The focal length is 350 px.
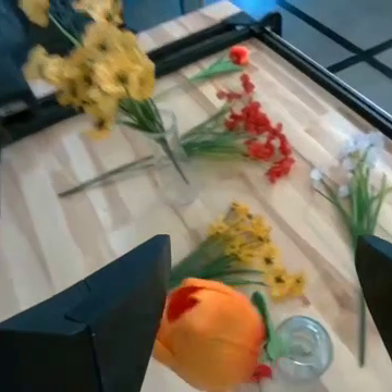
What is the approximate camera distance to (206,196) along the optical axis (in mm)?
535

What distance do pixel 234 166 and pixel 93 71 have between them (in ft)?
0.967

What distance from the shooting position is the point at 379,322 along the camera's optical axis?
0.292 feet

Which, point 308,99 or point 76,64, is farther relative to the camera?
point 308,99

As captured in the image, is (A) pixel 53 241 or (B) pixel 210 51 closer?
(A) pixel 53 241

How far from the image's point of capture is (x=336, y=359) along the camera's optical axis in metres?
0.373

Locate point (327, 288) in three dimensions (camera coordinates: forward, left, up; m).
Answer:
(0.419, -0.161, -0.114)

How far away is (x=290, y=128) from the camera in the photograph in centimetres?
58.5

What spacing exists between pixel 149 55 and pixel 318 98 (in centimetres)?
36.4

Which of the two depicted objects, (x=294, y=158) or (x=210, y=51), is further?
(x=210, y=51)

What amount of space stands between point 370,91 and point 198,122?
1.536m

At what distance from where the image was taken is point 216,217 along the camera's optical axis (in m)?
0.511

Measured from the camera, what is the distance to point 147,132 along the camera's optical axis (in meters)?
0.424

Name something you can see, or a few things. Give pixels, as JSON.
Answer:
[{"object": "orange flower", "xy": [209, 329]}]

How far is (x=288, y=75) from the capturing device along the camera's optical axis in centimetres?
66.6

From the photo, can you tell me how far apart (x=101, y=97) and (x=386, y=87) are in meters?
1.899

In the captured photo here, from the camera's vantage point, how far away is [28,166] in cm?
64.0

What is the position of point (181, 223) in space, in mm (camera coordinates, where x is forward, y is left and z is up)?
(515, 19, -40)
